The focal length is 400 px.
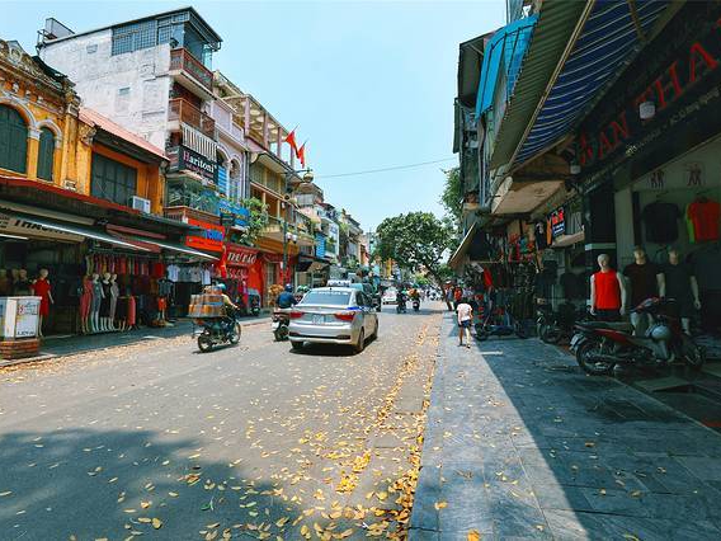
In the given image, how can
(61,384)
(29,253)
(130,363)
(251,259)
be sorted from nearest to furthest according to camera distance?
(61,384)
(130,363)
(29,253)
(251,259)

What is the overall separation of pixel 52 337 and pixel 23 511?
474 inches

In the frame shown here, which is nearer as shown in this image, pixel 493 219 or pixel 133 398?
pixel 133 398

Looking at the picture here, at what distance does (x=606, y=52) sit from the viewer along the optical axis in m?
5.01

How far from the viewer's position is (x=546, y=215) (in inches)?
478

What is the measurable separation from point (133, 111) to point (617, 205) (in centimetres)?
2293

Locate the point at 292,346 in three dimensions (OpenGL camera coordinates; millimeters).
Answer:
(-1869, -2082, -11084)

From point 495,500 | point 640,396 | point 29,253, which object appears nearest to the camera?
point 495,500

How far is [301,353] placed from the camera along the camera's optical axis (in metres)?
10.0

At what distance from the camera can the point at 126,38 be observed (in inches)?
881

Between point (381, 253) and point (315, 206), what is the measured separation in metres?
12.2

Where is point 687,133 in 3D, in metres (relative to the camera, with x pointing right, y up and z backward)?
(4.21, 1.76, -5.17)

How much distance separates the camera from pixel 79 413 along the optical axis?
522 centimetres

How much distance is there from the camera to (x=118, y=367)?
843 centimetres

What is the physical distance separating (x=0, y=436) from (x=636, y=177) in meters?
9.97

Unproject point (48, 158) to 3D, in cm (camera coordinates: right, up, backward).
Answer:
(-1125, 405, -1457)

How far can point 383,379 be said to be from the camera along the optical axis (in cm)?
747

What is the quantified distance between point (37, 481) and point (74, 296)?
11.9 meters

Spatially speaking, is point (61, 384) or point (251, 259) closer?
point (61, 384)

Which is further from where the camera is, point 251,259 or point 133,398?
point 251,259

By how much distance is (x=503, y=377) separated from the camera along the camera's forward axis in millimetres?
6832

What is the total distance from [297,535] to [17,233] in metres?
12.9

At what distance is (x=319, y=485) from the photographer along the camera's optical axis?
3343 millimetres
